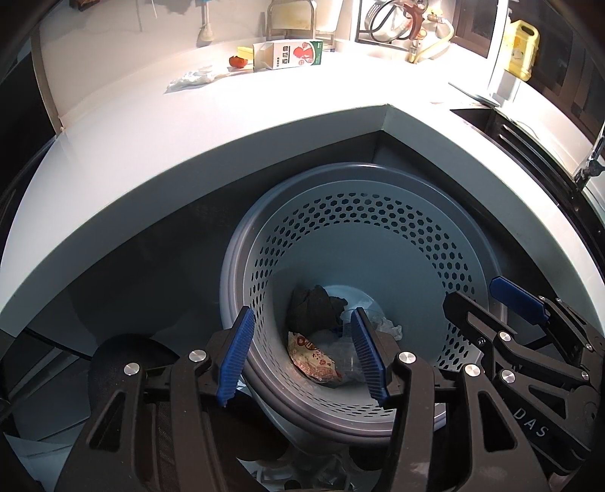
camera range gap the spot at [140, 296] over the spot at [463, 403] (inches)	6
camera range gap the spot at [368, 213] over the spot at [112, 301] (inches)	5
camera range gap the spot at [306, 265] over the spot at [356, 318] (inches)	9
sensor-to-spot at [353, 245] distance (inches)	13
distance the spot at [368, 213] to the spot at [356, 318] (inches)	8
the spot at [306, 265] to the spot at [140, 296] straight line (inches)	9
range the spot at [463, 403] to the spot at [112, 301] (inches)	11
